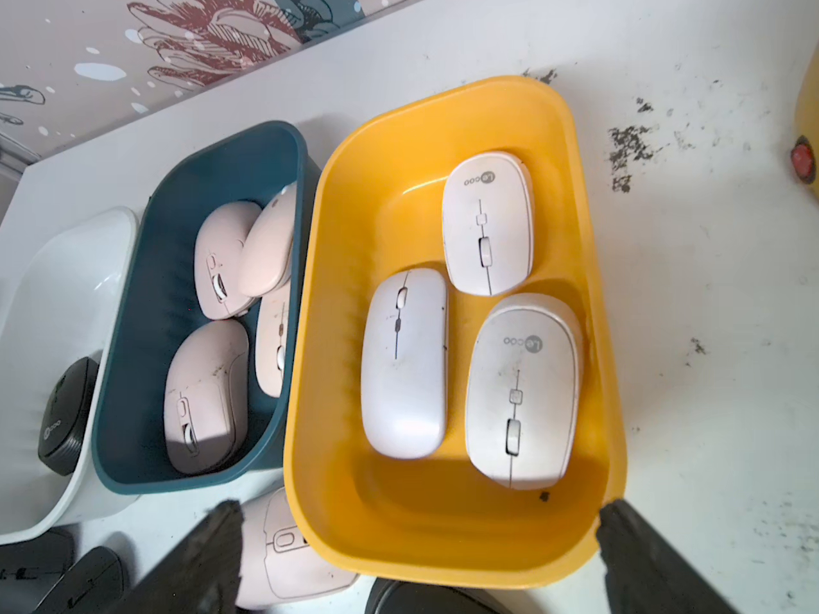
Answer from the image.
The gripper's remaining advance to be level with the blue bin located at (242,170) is 31.0 centimeters.
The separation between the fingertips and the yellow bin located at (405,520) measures 17.0 centimeters.
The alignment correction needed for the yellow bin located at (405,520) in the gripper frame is 1.0 centimeters to the left and 13.7 centimeters down.
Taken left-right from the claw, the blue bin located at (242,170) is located 15.8 centimeters to the left.
